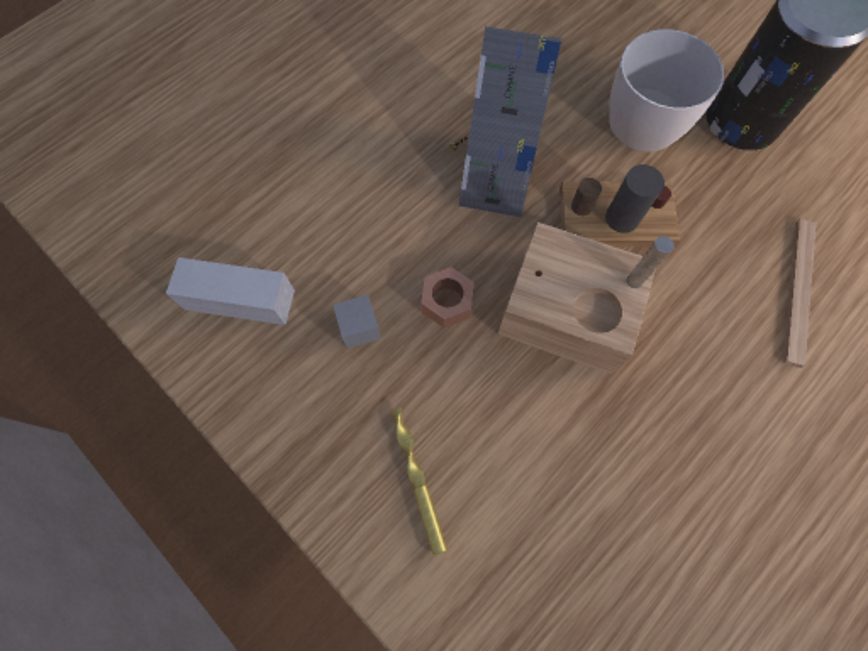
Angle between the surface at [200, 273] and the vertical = 90°
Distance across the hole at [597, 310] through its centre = 0.034 meters
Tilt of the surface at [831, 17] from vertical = 90°
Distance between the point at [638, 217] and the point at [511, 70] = 0.148 meters
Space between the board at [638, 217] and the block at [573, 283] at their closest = 0.017 meters
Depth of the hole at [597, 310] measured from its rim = 0.011 meters
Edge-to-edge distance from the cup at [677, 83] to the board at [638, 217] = 0.034 meters
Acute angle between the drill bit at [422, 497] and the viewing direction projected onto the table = 18°
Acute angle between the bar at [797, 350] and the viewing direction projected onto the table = 17°
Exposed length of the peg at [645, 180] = 0.053 meters
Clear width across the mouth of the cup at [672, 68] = 0.078 meters
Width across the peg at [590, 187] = 0.018 meters
